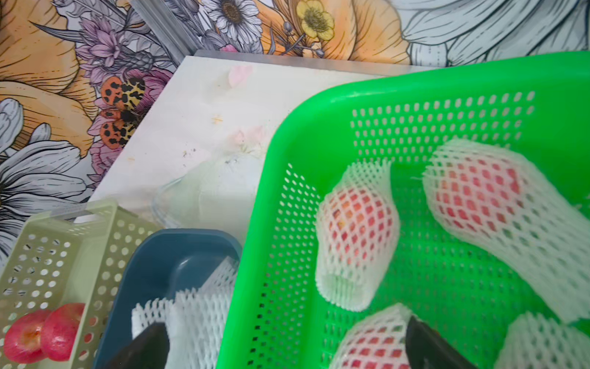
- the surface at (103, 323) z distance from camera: 26.8 centimeters
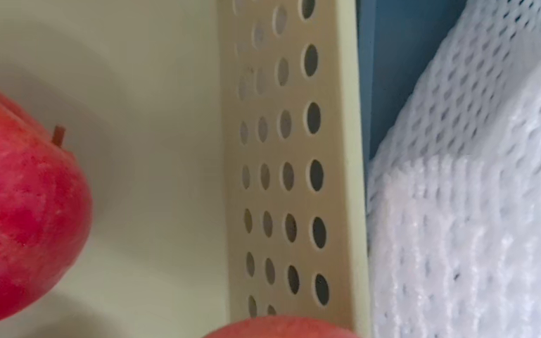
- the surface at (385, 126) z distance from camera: 22.4 centimeters
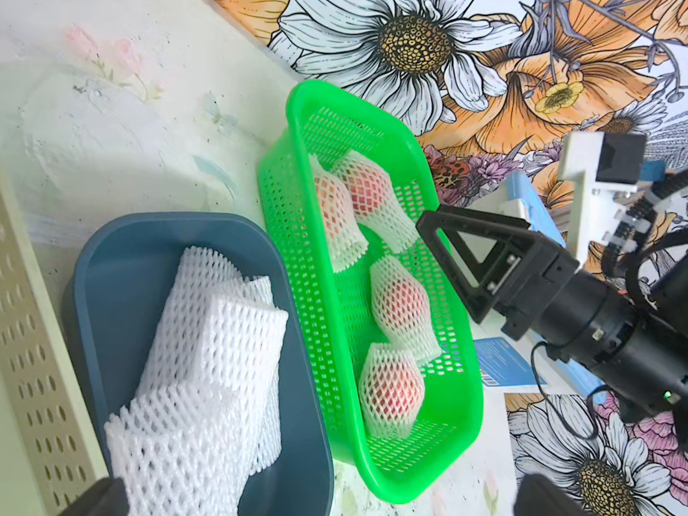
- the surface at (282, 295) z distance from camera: 33.9 centimeters
